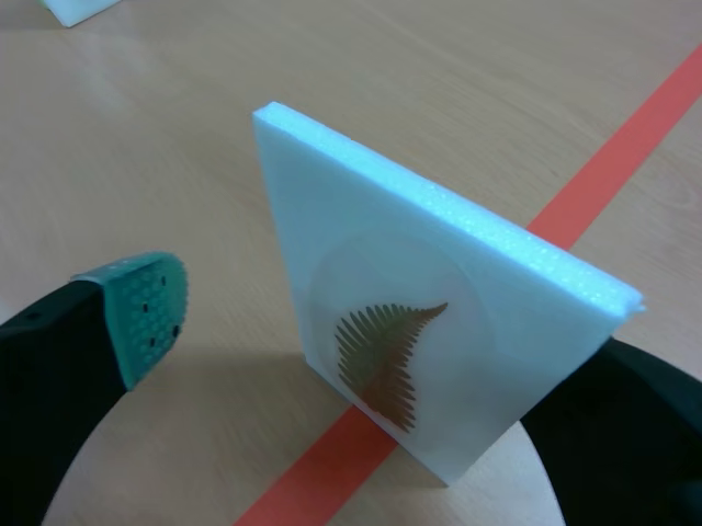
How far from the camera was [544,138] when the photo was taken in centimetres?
22.3

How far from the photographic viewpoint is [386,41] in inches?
10.71

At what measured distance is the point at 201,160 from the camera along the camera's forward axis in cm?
21.7

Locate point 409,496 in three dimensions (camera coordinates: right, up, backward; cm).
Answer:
(1.6, -7.5, -13.6)

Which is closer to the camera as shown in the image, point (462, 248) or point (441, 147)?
point (462, 248)

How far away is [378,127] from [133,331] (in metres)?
0.168

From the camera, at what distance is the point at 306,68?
0.844ft

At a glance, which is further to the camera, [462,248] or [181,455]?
[181,455]

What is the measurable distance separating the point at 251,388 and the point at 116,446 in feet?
0.159

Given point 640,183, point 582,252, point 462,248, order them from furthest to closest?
point 640,183 → point 582,252 → point 462,248

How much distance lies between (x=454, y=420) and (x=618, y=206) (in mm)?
150

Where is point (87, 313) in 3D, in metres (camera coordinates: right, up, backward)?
(-0.055, -0.011, -0.086)

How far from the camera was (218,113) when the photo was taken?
0.776ft

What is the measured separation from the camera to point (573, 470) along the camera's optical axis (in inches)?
3.35

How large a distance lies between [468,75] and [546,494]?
0.218 meters

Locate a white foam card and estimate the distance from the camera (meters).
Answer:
(439, 318), 0.079 meters

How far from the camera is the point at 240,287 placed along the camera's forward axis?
0.178 meters

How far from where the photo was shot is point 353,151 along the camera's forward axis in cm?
6.9
